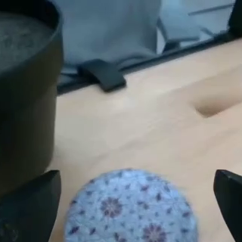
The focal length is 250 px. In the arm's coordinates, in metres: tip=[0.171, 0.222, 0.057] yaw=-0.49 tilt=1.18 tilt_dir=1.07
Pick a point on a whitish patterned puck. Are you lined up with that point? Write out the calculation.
Whitish patterned puck: pixel (129, 219)
Spot straight below the gripper: (133, 209)
Offset right in the image ≈ -0.003 m
Offset up in the image ≈ -0.005 m
Image right, in the arm's axes = (cos(yaw), sin(yaw)) = (cos(-0.49), sin(-0.49)) = (0.882, -0.471)
Image up, in the arm's axes = (-sin(yaw), cos(yaw)) = (0.471, 0.882)
Move = offset right * image right + offset up * image up = -0.003 * (0.882, -0.471) + (-0.005) * (0.471, 0.882) = (-0.005, -0.003) m
Goal = tip + move = (0.171, 0.222) + (-0.005, -0.003) = (0.166, 0.219) m
Length of the move = sqrt((-0.005)^2 + (-0.003)^2) = 0.006 m
Lined up (within 0.02 m)? 0.006 < 0.02, so yes
